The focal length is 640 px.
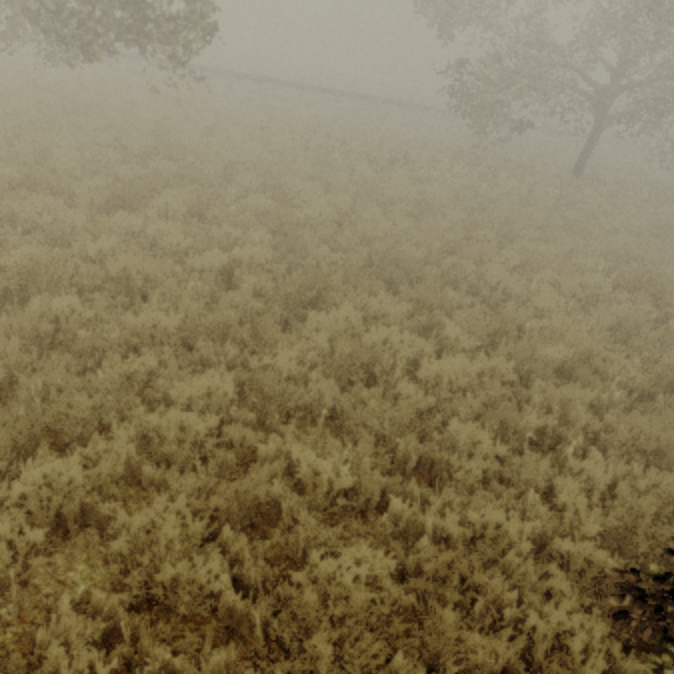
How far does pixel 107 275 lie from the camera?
860cm

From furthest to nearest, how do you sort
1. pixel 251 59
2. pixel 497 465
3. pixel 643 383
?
1. pixel 251 59
2. pixel 643 383
3. pixel 497 465

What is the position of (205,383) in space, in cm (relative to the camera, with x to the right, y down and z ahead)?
(-127, 45, 604)

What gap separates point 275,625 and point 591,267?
12.0 m

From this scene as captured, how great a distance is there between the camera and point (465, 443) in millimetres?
6578

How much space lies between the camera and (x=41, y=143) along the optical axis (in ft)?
50.8

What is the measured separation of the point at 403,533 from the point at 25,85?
19920 mm

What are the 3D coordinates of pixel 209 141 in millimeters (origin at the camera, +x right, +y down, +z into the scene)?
(-3776, -5657, 19096)

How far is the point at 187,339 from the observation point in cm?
768

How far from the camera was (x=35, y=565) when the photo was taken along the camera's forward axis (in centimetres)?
414

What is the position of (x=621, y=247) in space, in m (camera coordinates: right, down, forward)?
(6.74, -2.09, 15.69)

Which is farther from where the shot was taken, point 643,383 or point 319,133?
point 319,133

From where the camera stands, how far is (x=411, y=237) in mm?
13795

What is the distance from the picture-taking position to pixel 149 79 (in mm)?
28334

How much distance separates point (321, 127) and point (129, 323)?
21.9 meters

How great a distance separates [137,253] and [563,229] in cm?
1316

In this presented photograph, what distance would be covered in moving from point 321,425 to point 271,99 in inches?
1062

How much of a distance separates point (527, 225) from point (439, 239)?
307 cm

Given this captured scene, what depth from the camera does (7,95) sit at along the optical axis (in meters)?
19.3

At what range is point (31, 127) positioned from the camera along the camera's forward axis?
15458mm

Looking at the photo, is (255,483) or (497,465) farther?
(497,465)

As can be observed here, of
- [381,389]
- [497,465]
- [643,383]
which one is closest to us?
[497,465]

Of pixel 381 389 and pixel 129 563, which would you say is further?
pixel 381 389
